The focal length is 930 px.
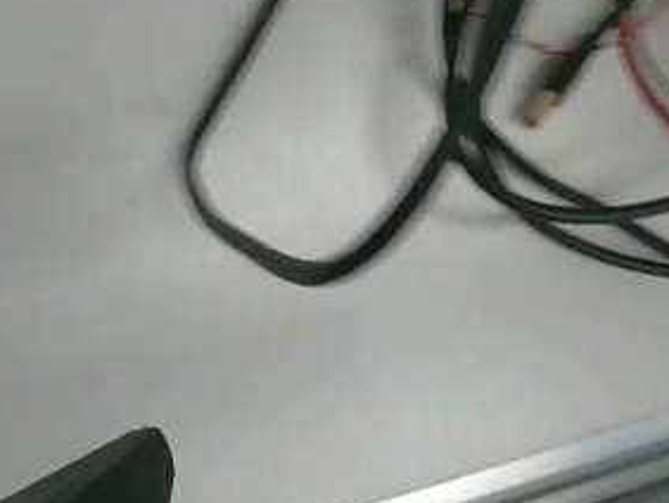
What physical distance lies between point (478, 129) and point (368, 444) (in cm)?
12.3

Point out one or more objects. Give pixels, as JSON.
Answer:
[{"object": "black cable", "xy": [478, 112]}]

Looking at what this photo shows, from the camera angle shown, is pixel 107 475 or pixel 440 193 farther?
pixel 440 193

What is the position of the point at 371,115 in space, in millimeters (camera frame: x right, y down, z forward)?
(11, -47, 336)

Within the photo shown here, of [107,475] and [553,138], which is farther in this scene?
[553,138]

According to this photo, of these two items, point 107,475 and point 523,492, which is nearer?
point 107,475

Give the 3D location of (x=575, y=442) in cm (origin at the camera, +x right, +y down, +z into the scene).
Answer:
(9.4, 7.7, 36.3)

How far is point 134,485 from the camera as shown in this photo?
13.2 centimetres

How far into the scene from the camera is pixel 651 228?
0.364 meters

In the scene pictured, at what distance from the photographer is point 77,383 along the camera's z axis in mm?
317

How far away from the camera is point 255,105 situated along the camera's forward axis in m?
0.326

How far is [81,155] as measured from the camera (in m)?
0.314

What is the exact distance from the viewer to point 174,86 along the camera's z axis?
0.320 m

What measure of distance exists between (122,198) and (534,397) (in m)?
0.170

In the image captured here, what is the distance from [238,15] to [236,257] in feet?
0.265

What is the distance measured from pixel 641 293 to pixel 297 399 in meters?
0.144

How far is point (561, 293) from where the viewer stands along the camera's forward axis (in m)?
0.358

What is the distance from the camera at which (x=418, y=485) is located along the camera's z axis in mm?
349
